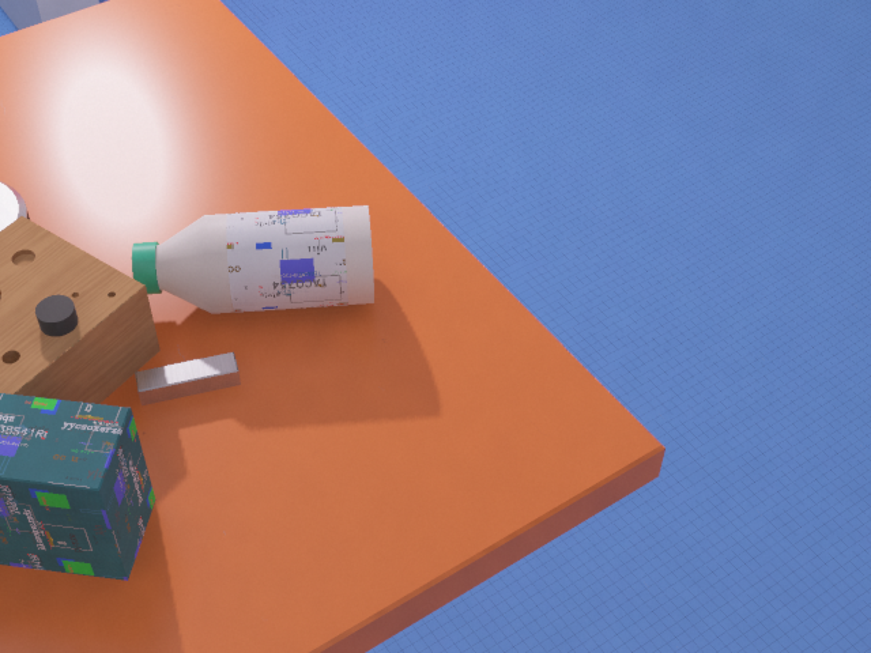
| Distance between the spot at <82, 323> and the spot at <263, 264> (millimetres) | 103 mm |
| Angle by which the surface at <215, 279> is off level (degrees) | 63° |
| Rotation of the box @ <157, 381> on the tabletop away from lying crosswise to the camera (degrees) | 16° |
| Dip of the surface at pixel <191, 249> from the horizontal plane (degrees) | 38° |
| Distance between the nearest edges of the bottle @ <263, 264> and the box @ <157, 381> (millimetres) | 28 mm |
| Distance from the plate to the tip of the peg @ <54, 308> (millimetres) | 11 mm |
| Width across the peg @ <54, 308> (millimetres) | 20 mm |
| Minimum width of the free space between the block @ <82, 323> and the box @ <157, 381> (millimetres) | 9 mm |
